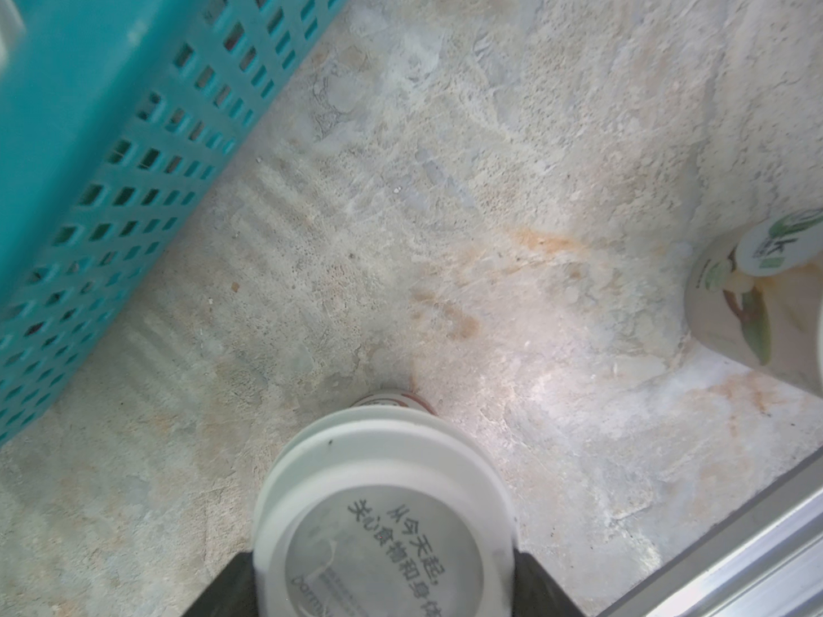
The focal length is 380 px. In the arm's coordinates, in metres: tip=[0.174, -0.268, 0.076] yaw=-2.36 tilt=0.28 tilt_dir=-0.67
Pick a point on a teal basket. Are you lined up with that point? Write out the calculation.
Teal basket: at (51, 190)
Going straight down, the gripper lands at: (388, 564)
Offset right in the picture ≈ -0.054 m
Offset up in the picture ≈ 0.080 m
Picture right, in the arm's axes = (cos(yaw), sin(yaw)) = (cos(-2.36), sin(-2.36)) = (-0.710, -0.704)
Picture up, in the arm's axes = (-sin(yaw), cos(yaw)) = (0.704, -0.710)
Move = offset right × picture right + offset up × picture up = -0.054 × (-0.710, -0.704) + 0.080 × (0.704, -0.710) = (0.095, -0.019) m
New position = tip + move = (0.174, -0.268) + (0.095, -0.019) = (0.269, -0.287) m
Distance to move = √(0.095² + (-0.019)²) = 0.097 m
Lined up (within 0.02 m)? 0.097 ≥ 0.02, so no
